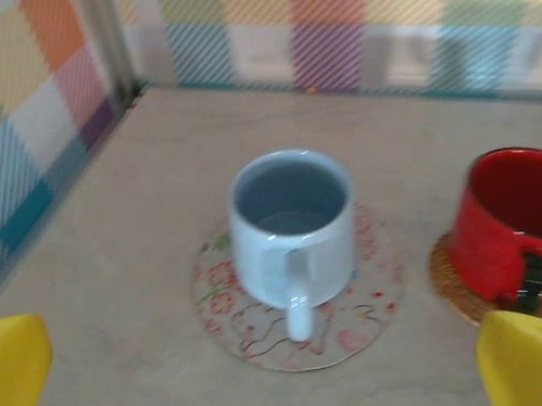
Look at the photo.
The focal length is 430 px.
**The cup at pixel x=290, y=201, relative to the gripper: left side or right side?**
Right.

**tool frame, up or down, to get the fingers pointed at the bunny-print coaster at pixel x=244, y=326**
Down.

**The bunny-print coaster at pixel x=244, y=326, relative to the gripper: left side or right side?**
Left.

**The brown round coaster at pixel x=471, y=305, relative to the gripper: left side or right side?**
Right.

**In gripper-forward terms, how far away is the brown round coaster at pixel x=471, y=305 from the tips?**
~6.9 inches.

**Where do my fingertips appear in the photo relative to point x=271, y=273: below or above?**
Below.

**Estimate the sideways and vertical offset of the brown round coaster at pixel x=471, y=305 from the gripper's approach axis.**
6.3 inches right, 6.1 inches down.

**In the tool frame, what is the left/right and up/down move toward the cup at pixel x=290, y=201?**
1.1 inches right, 4.4 inches down.

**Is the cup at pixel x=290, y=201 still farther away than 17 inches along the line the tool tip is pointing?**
No.

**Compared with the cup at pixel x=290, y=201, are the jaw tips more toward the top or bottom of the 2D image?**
Bottom.

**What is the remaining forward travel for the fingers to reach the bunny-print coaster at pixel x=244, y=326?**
~7.0 inches.

